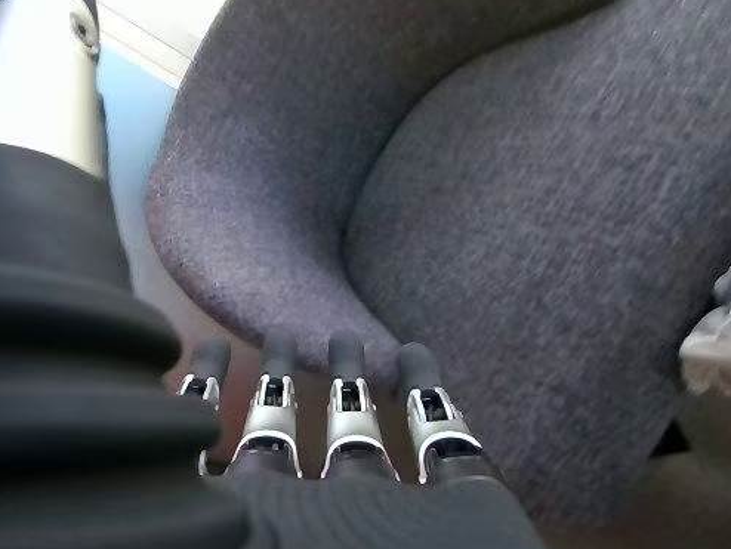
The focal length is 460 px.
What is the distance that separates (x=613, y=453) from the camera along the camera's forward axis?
0.464 meters

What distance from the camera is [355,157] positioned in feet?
2.797

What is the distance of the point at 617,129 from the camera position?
0.478 meters

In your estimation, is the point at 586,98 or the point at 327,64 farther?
the point at 327,64

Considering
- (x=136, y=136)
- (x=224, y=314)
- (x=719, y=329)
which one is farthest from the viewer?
(x=136, y=136)

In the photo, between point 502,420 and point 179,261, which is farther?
point 179,261

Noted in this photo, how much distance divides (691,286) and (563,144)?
0.589 ft

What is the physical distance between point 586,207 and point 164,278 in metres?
0.813

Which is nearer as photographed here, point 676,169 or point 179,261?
point 676,169

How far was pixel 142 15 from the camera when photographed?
1.564 meters

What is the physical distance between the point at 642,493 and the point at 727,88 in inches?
19.88

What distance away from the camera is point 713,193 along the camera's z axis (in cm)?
42.7

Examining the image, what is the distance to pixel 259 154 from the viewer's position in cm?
77.5

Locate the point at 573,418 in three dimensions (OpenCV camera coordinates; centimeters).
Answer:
(17.3, 12.2, 43.7)

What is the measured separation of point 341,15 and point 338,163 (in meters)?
0.239

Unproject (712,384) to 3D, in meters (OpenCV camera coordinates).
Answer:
(0.296, 0.094, 0.465)

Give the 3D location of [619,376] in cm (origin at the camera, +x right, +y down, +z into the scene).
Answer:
(21.1, 8.6, 44.1)

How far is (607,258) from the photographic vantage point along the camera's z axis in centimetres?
43.7

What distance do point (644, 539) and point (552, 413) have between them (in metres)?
0.353

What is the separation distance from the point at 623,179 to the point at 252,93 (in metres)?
0.549

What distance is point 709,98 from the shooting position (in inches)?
17.04

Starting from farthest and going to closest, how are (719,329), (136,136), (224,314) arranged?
(136,136) → (224,314) → (719,329)

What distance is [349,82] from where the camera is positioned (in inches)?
30.84
